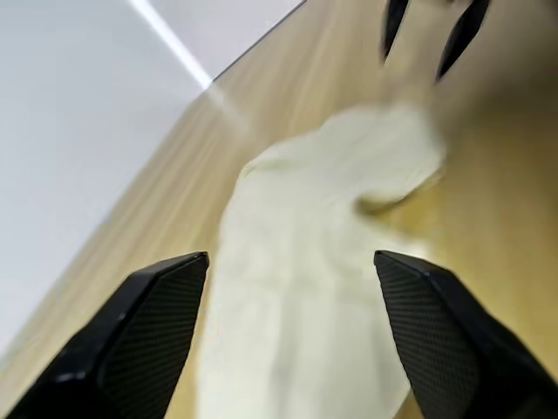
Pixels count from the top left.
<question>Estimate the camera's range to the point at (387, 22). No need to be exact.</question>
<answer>Approximately 22 cm.</answer>
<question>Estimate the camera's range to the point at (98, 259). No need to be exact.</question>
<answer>Approximately 54 cm.</answer>
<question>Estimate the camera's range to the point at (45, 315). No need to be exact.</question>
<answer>Approximately 51 cm.</answer>
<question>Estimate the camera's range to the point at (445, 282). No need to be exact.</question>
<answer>Approximately 7 cm.</answer>
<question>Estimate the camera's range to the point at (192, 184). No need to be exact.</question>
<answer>Approximately 48 cm.</answer>
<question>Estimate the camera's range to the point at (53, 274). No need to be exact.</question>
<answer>Approximately 56 cm.</answer>
